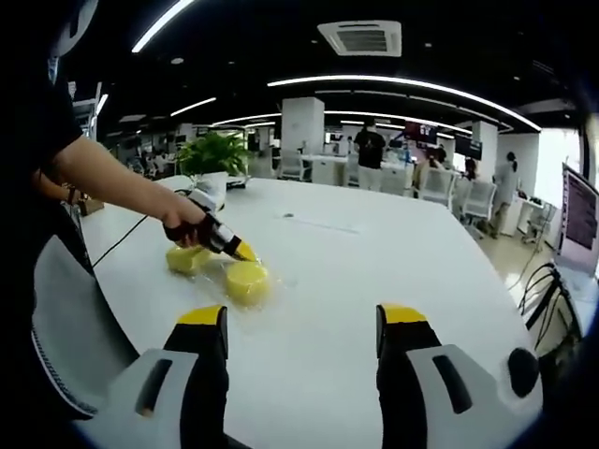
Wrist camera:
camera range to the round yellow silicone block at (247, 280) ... 30.6 cm
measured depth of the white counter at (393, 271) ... 38.7 cm
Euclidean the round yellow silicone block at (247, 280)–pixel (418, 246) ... 45.8 cm
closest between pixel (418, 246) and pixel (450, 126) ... pixel (418, 246)
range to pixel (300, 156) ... 344.9 cm
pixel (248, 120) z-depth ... 530.3 cm
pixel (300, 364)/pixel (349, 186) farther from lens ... pixel (349, 186)
